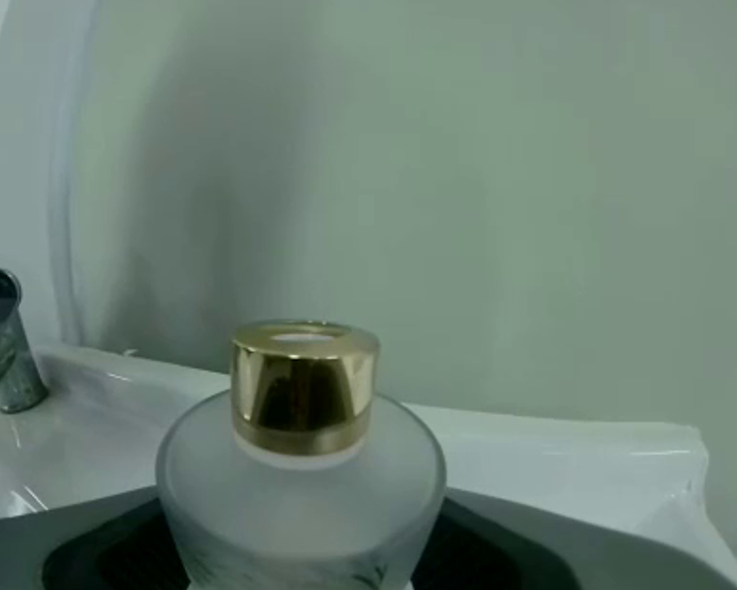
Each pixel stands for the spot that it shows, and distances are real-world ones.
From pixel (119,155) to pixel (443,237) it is forty-two centimetres.
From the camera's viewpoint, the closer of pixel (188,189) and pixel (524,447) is pixel (524,447).
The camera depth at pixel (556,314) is twenty-six centimetres.
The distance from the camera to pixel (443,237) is twenty-six centimetres.
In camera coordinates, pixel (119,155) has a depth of twenty-nine centimetres.
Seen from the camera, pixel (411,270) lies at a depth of twenty-seven centimetres.
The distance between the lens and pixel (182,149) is twenty-eight centimetres.
